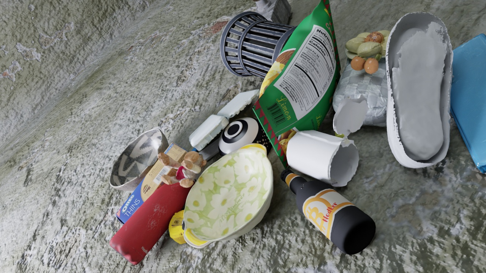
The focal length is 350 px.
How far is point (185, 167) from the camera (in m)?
0.673
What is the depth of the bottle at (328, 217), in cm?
52.8
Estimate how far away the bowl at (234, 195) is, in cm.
63.3
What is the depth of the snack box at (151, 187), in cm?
78.6
